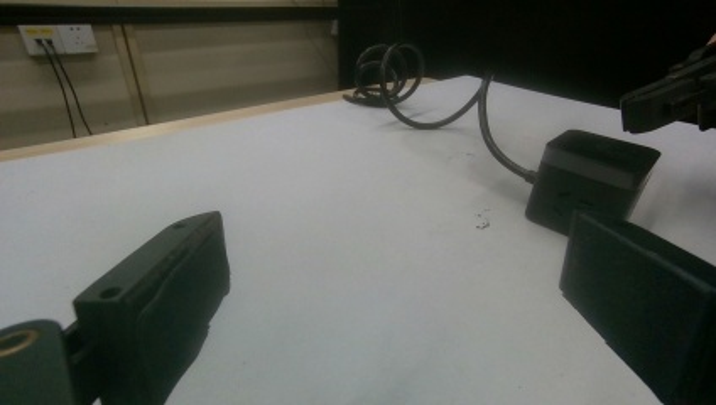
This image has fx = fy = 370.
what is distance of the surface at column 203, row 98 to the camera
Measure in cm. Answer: Close to 142.2 centimetres.
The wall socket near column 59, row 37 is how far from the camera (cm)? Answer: It's 107.6 centimetres away.
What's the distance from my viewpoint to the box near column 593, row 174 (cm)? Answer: Estimated at 22.9 centimetres.
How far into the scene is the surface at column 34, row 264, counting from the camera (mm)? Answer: Around 206 millimetres.
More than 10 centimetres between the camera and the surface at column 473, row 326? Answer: Yes.
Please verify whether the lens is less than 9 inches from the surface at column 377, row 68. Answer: No.
